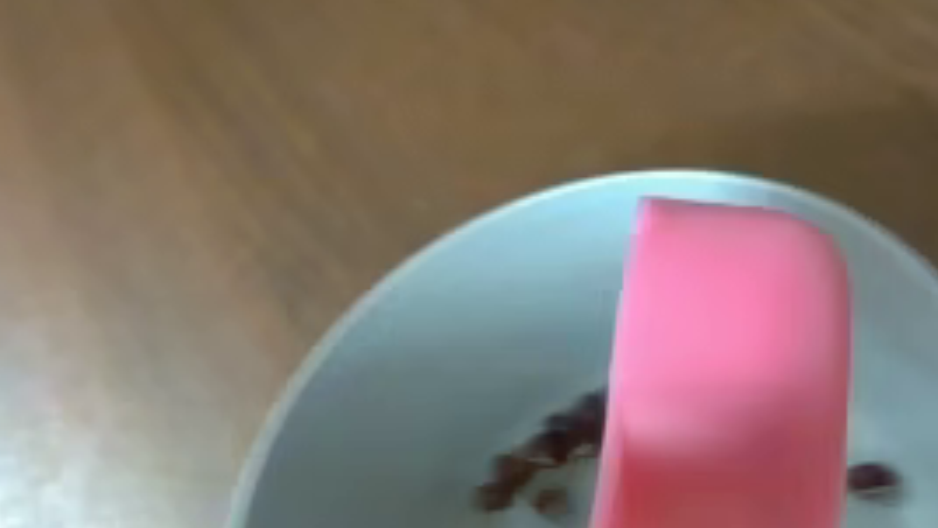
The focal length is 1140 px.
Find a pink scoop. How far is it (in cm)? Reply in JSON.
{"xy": [729, 372], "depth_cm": 10.7}
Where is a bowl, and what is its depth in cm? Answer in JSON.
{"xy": [463, 351], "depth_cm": 20.9}
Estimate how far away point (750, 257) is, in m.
0.114
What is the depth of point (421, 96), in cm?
36.0
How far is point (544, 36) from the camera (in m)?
0.359
